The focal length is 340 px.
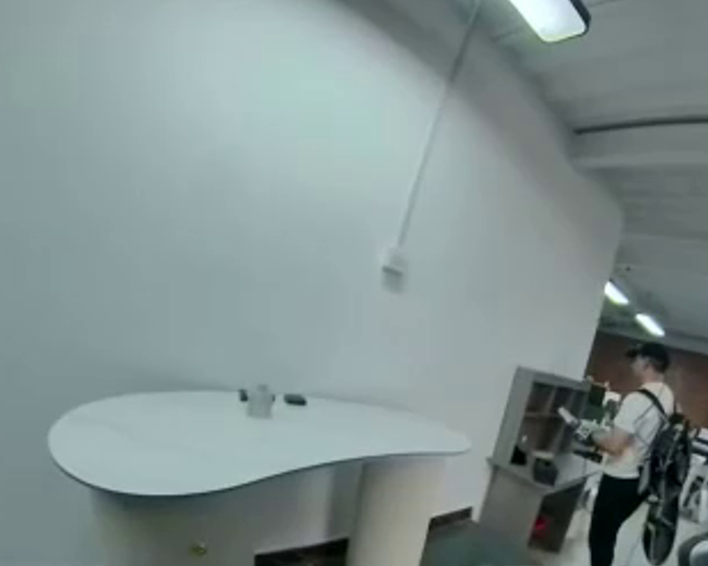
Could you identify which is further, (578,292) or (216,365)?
(578,292)

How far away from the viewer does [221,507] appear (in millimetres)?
626

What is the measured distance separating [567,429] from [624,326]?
2.648 meters

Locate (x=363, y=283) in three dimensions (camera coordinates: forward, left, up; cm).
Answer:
(140.8, -3.4, 0.1)

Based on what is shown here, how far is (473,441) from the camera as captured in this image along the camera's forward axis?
173.8 cm

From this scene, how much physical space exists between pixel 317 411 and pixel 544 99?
1.977 meters

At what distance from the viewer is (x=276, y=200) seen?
1.255 metres

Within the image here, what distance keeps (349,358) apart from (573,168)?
1.812 m

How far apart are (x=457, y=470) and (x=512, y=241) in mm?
1332

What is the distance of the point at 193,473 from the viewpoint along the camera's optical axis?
594 mm

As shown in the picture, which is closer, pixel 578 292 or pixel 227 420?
pixel 227 420

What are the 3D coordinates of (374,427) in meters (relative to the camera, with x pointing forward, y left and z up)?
(1.078, -0.048, -0.461)

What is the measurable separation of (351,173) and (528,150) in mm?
1028

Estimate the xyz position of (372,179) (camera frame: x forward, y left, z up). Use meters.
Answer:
(1.396, -0.058, 0.391)

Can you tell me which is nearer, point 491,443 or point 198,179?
point 198,179

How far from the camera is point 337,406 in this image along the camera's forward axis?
1.250 metres

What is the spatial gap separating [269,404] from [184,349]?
357 millimetres

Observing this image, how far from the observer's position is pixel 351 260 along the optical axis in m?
1.385

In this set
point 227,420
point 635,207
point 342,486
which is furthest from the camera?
point 635,207

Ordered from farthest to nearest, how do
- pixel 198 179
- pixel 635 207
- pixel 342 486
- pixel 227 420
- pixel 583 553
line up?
pixel 635 207
pixel 583 553
pixel 342 486
pixel 198 179
pixel 227 420

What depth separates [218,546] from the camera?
0.623m

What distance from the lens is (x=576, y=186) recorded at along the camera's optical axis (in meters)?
1.975

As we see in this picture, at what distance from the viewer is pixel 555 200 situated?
188.4cm
